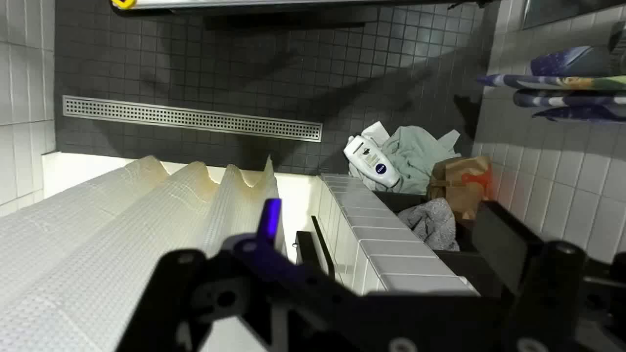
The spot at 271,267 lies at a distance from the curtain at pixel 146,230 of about 75cm.
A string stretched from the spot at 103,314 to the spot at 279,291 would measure 49cm.
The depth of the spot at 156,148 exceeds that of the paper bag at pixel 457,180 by 27cm.
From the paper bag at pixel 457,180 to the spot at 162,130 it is 121cm.
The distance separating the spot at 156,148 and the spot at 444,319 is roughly 164cm.
